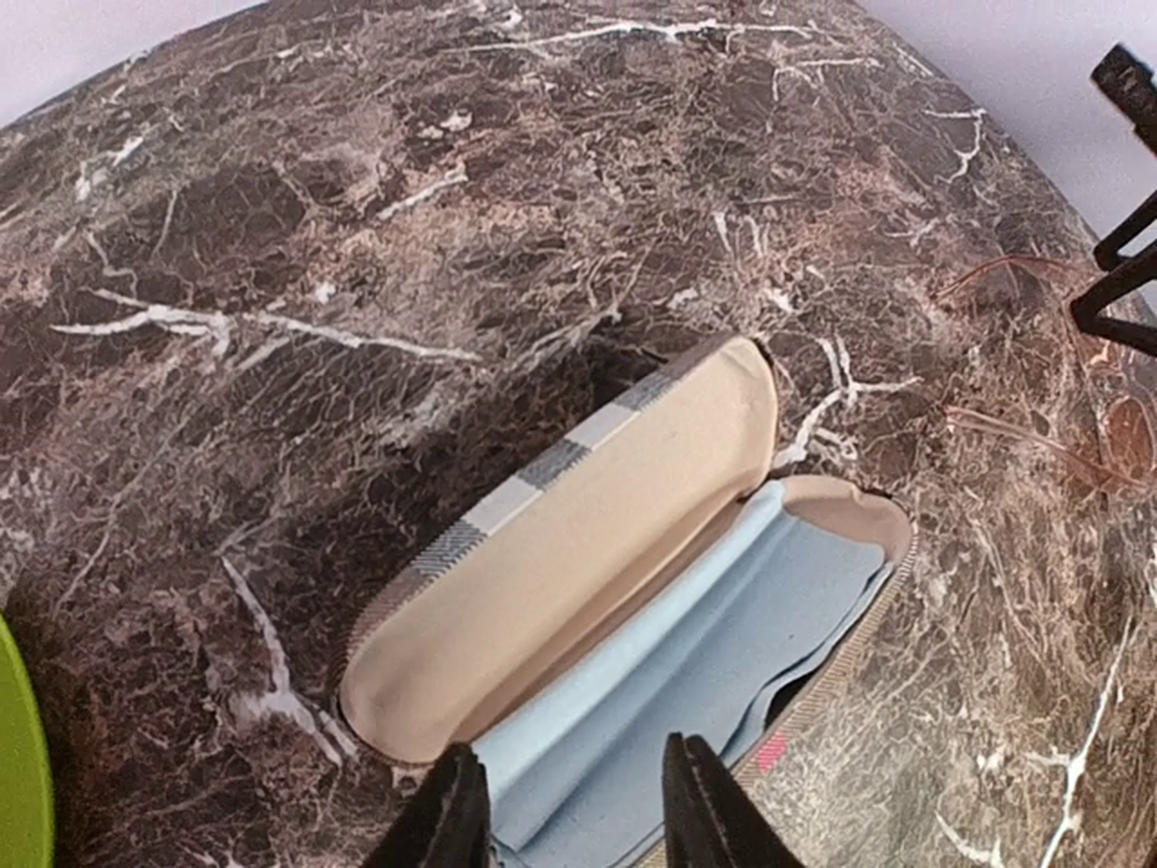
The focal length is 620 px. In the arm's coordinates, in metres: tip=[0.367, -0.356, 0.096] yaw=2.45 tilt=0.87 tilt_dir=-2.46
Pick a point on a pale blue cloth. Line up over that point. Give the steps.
Pale blue cloth: at (756, 613)
Spot straight below the gripper: (523, 742)
Offset right in the picture ≈ 0.067 m
Offset up in the picture ≈ 0.033 m
Picture right, in the arm's axes = (cos(yaw), sin(yaw)) = (cos(2.45), sin(2.45)) = (-0.770, 0.638)
Picture up, in the arm's axes = (-sin(yaw), cos(yaw)) = (-0.638, -0.770)
Move = offset right · picture right + offset up · picture up = 0.067 · (-0.770, 0.638) + 0.033 · (-0.638, -0.770) = (-0.073, 0.017) m
Target = tip + move = (0.367, -0.356) + (-0.073, 0.017) = (0.294, -0.339) m
Distance to move = √((-0.073)² + 0.017²) = 0.075 m
Lined up already (within 0.02 m)? 0.075 ≥ 0.02, so no
